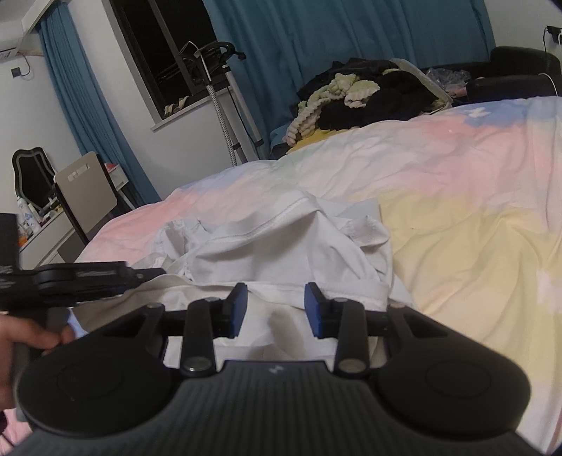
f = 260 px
[INFO] viewer distance to the point at (286, 175): 483 millimeters
[INFO] d(the chair near (86, 191), the point at (282, 142)): 1020 millimeters
[INFO] range to the chair near (86, 191): 1056 millimeters
[INFO] farther object (the pastel duvet near (474, 218) | the point at (366, 47)): The point at (366, 47)
[INFO] the point at (207, 161) depth from viewpoint: 1699 millimeters
[INFO] farther of the point at (115, 226) and the point at (282, 142): The point at (282, 142)
[INFO] camera-to-point at (256, 166) distance: 563 millimeters
[INFO] the point at (367, 286) distance from lens: 128 millimeters
